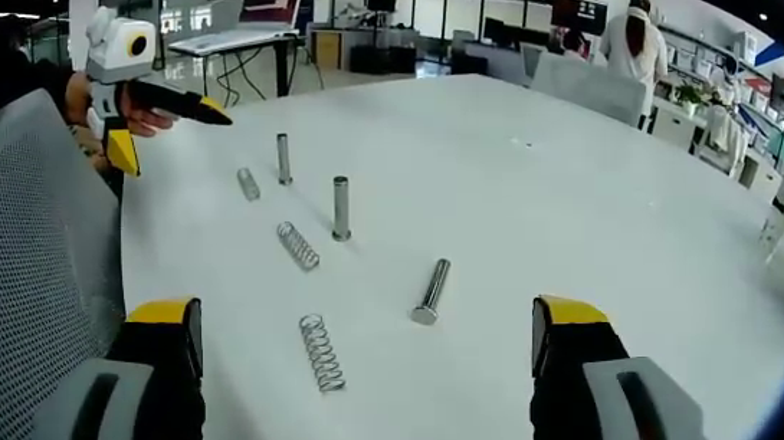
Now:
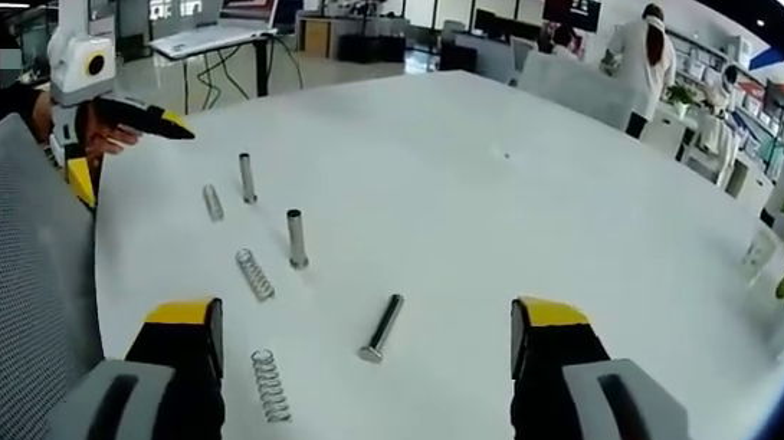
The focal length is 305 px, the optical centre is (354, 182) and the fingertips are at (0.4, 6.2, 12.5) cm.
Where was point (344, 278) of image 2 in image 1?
[388, 247]
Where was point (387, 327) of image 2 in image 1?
[438, 288]
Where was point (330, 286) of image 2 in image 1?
[375, 256]
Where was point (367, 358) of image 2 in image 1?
[419, 320]
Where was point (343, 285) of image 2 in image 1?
[387, 254]
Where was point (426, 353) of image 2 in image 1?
[476, 312]
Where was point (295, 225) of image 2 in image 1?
[341, 191]
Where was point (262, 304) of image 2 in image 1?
[307, 273]
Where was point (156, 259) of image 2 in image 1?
[191, 235]
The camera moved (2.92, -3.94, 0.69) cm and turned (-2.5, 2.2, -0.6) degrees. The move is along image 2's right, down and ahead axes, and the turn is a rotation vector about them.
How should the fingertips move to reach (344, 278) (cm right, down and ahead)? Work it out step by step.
In image 1: (388, 247)
Lens distortion: small
With the camera's turn undone = (388, 247) rotated by (2.5, -2.2, 0.6) degrees = (375, 233)
Parallax in y = 233 - 278 = -45 px
Pixels from centre = 233 - 182 = 51 px
Depth = (focal length * move down - pixels from centre * move ahead) / parallax = (305 * (-3.94) - 51 * 0.69) / (-45) = (-1201.7 - 35.19) / (-45) = -1236.89 / (-45) = 27.5 cm
Right of the camera ≈ -0.9 cm
Down from the camera ≈ 9.0 cm
From the fingertips = (right, down, depth) - fingertips = (-0.9, 9.0, 27.5) - (0.4, 6.2, 12.5) = (-1.3, 2.8, 15.0) cm
Would closing now pinch that exact spot? no
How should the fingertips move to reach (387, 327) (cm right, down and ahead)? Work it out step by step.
In image 1: (438, 288)
Lens distortion: too large to triangulate
Depth ≈ 21.8 cm
Right of the camera ≈ 2.6 cm
Down from the camera ≈ 11.3 cm
From the fingertips = (right, down, depth) - fingertips = (2.6, 11.3, 21.8) - (0.4, 6.2, 12.5) = (2.2, 5.1, 9.3) cm
Would closing now pinch that exact spot? no
